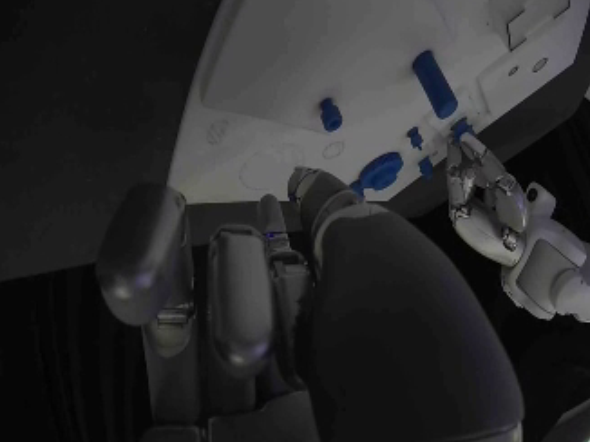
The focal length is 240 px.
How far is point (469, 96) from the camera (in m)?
0.233
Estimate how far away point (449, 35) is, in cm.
13.9
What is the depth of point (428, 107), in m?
0.236
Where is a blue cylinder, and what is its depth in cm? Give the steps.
Pixel: (442, 98)
Endpoints: (420, 54), (450, 114)
Apparent span = √((450 - 420)² + (114 - 54)²) = 67 px
True span ≈ 4.2 cm
Depth = focal length · true span / apparent span = 240 · 4.2 / 67 = 15.0 cm
